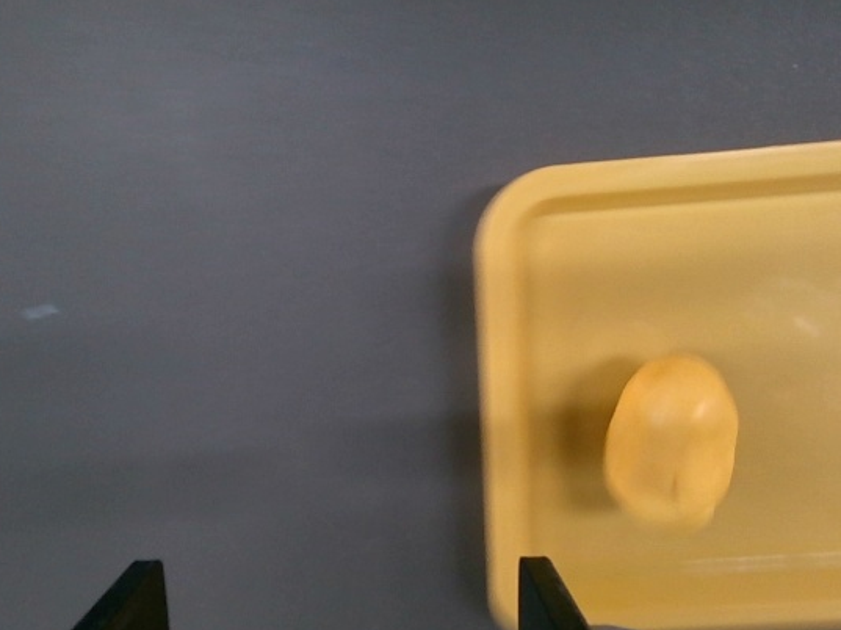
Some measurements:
Query: Determine if the end effector, advanced 96 mm along its pointing direction, would still be short of the potato. Answer in JSON.
Result: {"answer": true}
Query: Move the jaws to point at the potato: how far each way (mm)? Answer in JSON. Count right and up as positive.
Result: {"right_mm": 154, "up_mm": 24}
